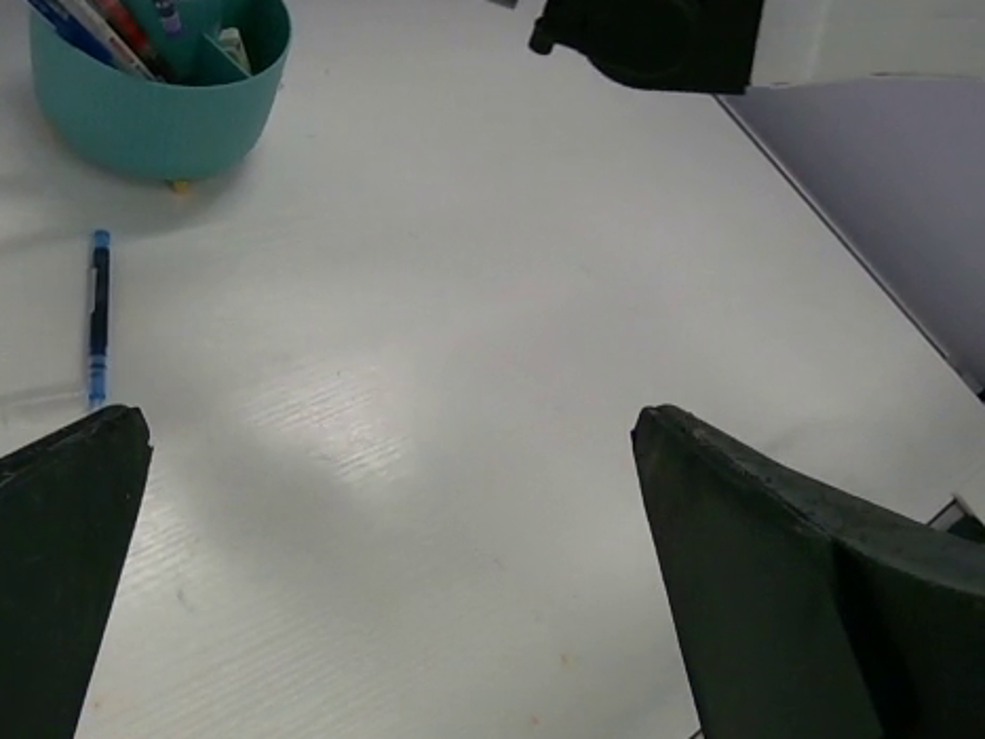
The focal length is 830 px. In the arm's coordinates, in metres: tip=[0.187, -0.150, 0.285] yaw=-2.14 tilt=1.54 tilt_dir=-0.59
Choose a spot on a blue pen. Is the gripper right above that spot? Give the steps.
Blue pen: pixel (100, 324)
Going straight down, the gripper lands at: (193, 729)
Gap right in the picture ~ -0.081 m
Gap up in the picture ~ 0.193 m
Picture right, in the arm's axes = (cos(yaw), sin(yaw)) = (cos(-2.14), sin(-2.14)) = (-0.539, -0.842)
Picture up, in the arm's axes = (-sin(yaw), cos(yaw)) = (0.842, -0.539)
Move = gap right * picture right + gap up * picture up = -0.081 * (-0.539, -0.842) + 0.193 * (0.842, -0.539) = (0.206, -0.036) m
Goal = tip + move = (0.187, -0.150) + (0.206, -0.036) = (0.393, -0.186) m
Distance to move = sqrt(0.206**2 + (-0.036)**2) = 0.209 m
Lined up (within 0.02 m)? 0.209 >= 0.02, so no
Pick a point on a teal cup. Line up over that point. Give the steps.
Teal cup: pixel (188, 129)
Going straight down, the gripper lands at: (193, 729)
Gap right in the picture ~ -0.057 m
Gap up in the picture ~ 0.297 m
Picture right, in the arm's axes = (cos(yaw), sin(yaw)) = (cos(-2.14), sin(-2.14)) = (-0.539, -0.842)
Picture up, in the arm's axes = (-sin(yaw), cos(yaw)) = (0.842, -0.539)
Move = gap right * picture right + gap up * picture up = -0.057 * (-0.539, -0.842) + 0.297 * (0.842, -0.539) = (0.281, -0.112) m
Goal = tip + move = (0.187, -0.150) + (0.281, -0.112) = (0.468, -0.262) m
Distance to move = sqrt(0.281**2 + (-0.112)**2) = 0.302 m
Lined up before the move (within 0.02 m)? 0.302 >= 0.02, so no
